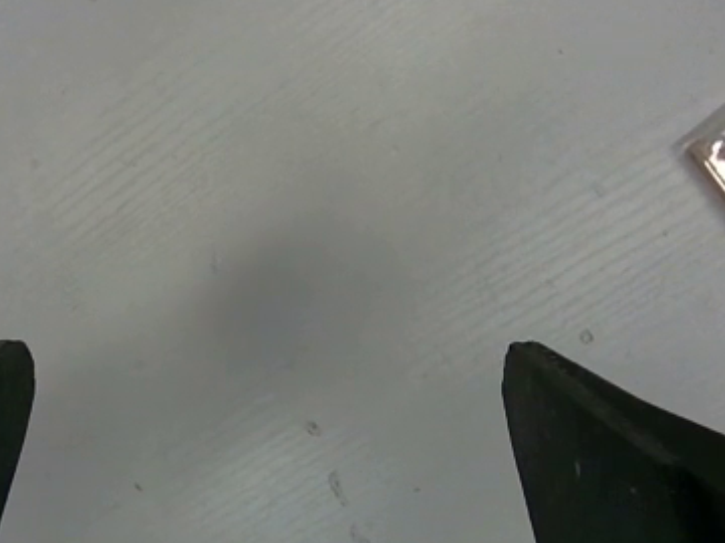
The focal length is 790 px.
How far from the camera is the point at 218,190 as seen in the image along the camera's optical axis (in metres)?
0.24

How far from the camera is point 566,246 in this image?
0.25 metres

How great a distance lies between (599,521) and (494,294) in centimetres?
14.9

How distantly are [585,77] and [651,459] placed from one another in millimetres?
178

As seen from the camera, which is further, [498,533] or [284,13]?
[498,533]

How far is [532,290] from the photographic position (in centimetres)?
25.4

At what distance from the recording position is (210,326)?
0.25 metres

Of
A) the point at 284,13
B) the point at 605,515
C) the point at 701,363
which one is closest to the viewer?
the point at 605,515

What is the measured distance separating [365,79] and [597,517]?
166 mm

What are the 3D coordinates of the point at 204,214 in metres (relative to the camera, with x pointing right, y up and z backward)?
(-0.050, 0.018, -0.245)

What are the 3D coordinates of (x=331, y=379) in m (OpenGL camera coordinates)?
(-0.010, -0.035, -0.254)

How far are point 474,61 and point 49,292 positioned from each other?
15.2 cm

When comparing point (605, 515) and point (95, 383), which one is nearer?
point (605, 515)

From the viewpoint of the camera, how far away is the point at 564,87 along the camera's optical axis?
24.7 centimetres

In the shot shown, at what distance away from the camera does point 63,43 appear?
0.776ft

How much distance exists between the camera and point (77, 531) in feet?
0.84

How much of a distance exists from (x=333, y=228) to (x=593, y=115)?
0.09 meters

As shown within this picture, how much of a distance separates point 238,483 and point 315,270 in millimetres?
75

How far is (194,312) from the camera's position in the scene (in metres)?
0.25

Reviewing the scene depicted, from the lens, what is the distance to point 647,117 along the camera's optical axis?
24.9 centimetres

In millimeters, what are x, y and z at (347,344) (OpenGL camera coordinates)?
(-5, -24, -253)

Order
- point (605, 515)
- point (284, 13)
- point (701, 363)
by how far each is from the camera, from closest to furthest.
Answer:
point (605, 515)
point (284, 13)
point (701, 363)
